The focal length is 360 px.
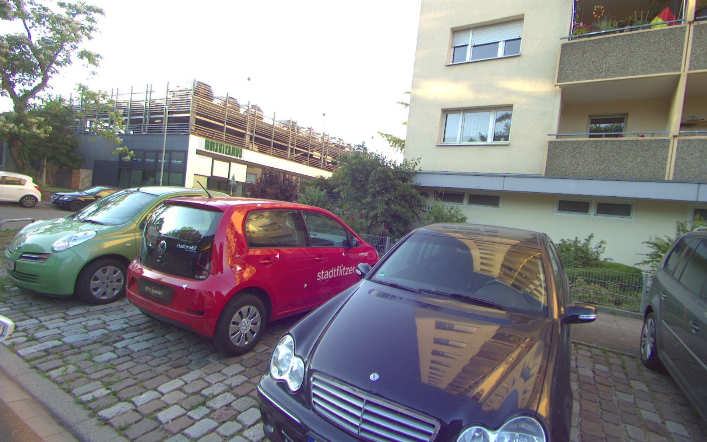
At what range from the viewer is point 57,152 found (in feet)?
95.5

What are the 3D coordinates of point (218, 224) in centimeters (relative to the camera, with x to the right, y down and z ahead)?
(-128, -6, 339)

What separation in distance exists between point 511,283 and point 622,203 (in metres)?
9.63

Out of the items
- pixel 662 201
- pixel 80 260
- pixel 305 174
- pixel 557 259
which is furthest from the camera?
pixel 305 174

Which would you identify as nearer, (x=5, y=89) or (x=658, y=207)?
(x=658, y=207)

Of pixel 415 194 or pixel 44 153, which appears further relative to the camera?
pixel 44 153

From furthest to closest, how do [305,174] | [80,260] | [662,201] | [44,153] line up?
1. [305,174]
2. [44,153]
3. [662,201]
4. [80,260]

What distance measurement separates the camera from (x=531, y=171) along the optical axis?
37.2 ft

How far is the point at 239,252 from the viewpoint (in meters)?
3.49

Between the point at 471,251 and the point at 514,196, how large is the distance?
9.58 metres

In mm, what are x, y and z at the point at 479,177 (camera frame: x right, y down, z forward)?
(3967, -1624, 11531)

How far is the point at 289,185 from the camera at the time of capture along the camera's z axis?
544 inches

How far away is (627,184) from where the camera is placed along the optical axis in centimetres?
945

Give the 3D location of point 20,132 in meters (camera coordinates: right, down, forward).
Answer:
(-17.70, -4.98, 19.20)

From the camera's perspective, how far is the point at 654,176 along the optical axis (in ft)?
30.8

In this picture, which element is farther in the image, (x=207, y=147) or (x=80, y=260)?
(x=207, y=147)

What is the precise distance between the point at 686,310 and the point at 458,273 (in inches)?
79.4

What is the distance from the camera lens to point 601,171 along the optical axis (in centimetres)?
1002

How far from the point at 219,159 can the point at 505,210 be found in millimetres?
24482

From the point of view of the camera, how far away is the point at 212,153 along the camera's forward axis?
95.3ft

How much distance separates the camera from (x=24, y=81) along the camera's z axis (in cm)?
2132

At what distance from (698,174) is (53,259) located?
42.6 ft

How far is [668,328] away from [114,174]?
38.2m
